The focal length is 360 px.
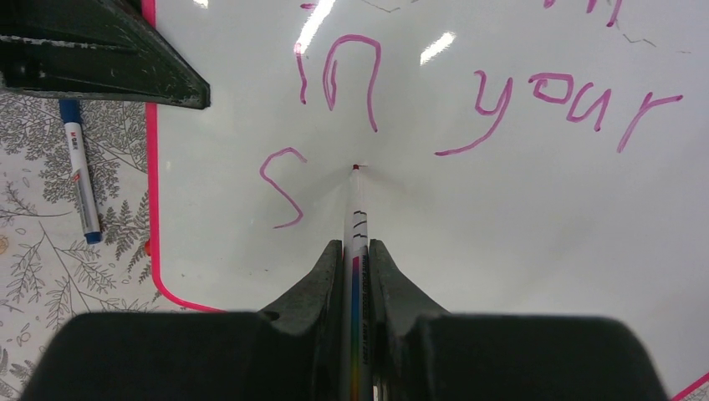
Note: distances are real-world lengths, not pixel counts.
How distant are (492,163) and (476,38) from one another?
2.48 inches

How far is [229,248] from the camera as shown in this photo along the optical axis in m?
0.232

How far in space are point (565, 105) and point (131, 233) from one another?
0.311 m

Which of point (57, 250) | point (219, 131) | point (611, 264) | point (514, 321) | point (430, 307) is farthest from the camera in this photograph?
point (57, 250)

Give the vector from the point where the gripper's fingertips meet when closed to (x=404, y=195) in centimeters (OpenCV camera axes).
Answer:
(2.7, -2.3, 5.4)

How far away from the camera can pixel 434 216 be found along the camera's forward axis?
0.209 meters

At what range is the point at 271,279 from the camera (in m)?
0.244

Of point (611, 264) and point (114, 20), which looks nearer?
point (114, 20)

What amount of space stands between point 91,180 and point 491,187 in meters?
0.303

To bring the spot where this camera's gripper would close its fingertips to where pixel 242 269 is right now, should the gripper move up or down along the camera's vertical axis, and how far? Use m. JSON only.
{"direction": "down", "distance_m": 0.025}

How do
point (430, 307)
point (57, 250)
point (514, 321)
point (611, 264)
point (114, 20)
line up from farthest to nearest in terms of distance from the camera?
point (57, 250), point (611, 264), point (114, 20), point (430, 307), point (514, 321)

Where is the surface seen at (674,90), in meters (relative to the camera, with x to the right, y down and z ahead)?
(0.146, -0.053, 0.166)

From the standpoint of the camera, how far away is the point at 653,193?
0.192m

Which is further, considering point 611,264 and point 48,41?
point 611,264

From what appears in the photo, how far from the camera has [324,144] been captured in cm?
19.1

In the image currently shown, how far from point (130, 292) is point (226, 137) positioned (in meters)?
0.171

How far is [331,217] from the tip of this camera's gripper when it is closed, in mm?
68

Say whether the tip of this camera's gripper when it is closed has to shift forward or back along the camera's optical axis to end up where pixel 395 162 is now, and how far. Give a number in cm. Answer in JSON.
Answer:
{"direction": "forward", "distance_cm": 4.4}

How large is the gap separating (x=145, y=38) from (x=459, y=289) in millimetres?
221

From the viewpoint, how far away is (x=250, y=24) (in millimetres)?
164

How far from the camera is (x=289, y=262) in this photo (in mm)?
235

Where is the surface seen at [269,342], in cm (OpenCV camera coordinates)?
(-1.0, 1.6, 4.1)

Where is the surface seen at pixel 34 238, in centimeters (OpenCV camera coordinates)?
(-24.7, 2.6, 27.3)

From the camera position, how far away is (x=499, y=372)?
0.030 meters

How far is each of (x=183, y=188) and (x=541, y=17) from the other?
0.202m

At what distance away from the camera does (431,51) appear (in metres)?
0.165

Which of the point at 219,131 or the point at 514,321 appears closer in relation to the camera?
the point at 514,321
